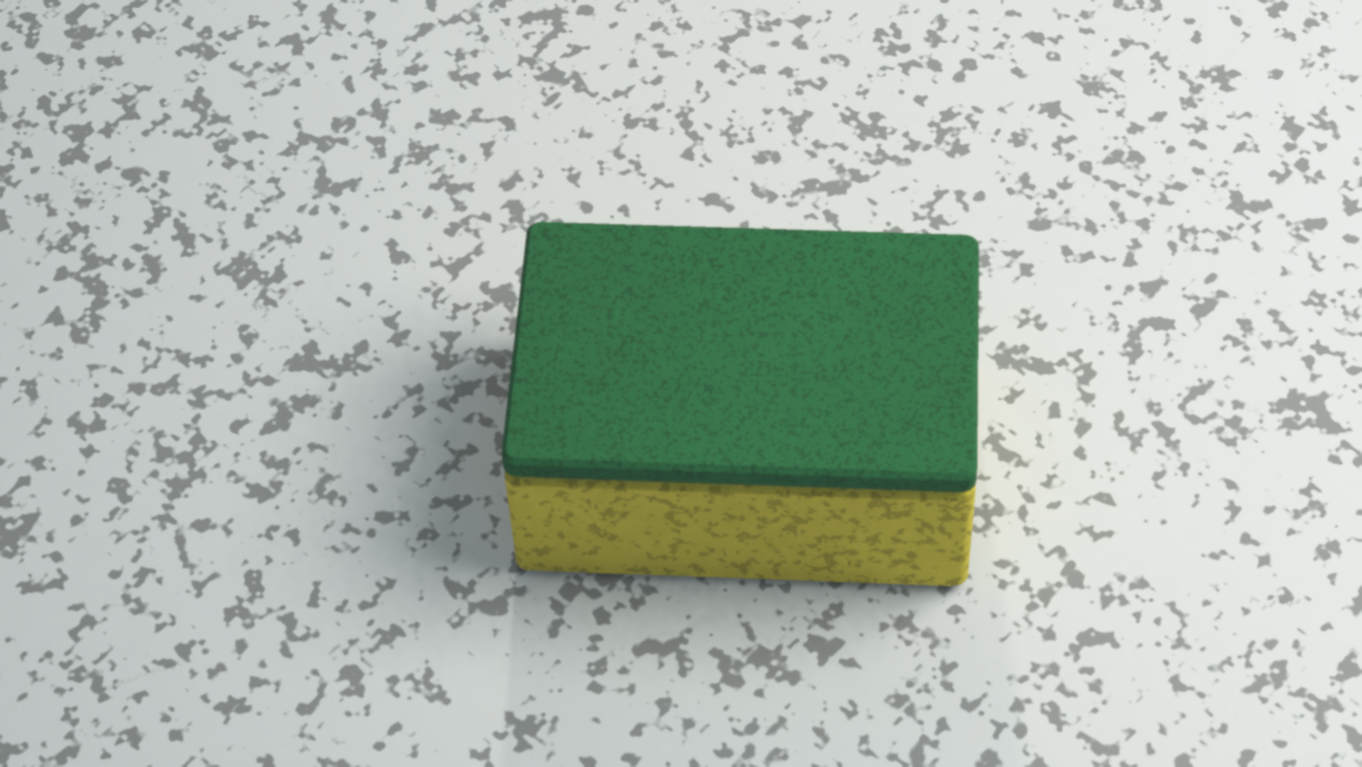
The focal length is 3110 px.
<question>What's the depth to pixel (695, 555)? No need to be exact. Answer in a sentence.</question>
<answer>The range from the camera to pixel (695, 555) is 598 mm.</answer>
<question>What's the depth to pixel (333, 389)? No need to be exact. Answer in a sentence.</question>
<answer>The range from the camera to pixel (333, 389) is 635 mm.</answer>
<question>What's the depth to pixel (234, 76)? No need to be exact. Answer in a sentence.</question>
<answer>The range from the camera to pixel (234, 76) is 685 mm.</answer>
